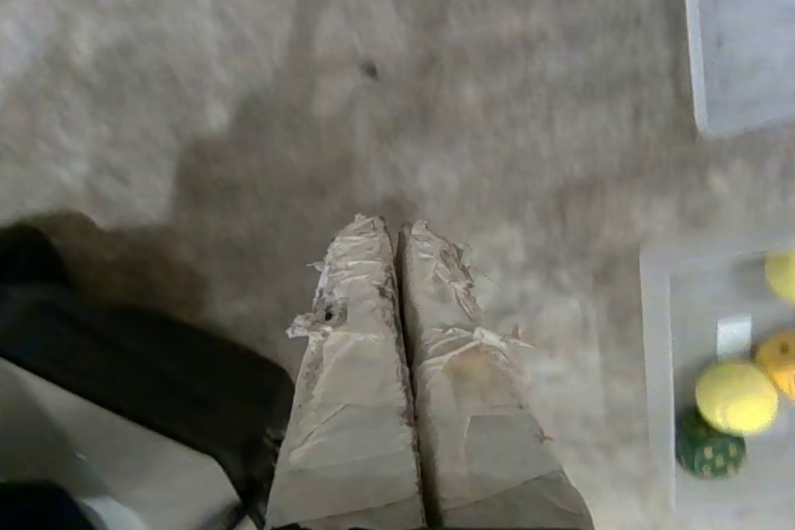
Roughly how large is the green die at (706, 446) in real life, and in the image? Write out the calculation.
True size ~ 4.9 cm
Opposite edges: (690, 473), (717, 430)
Size in the image = sqrt((717 - 690)**2 + (473 - 430)**2) = 51 px
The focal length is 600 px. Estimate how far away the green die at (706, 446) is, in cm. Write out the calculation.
Distance from the camera = focal length * true size / size in the image = 600 * 4.9 / 51 = 57.6 cm
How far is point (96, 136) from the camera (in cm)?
52.1
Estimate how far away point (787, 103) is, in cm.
47.8
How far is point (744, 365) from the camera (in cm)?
54.5
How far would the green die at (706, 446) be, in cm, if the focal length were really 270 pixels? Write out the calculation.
Distance from the camera = focal length * true size / size in the image = 270 * 4.9 / 51 = 25.9 cm
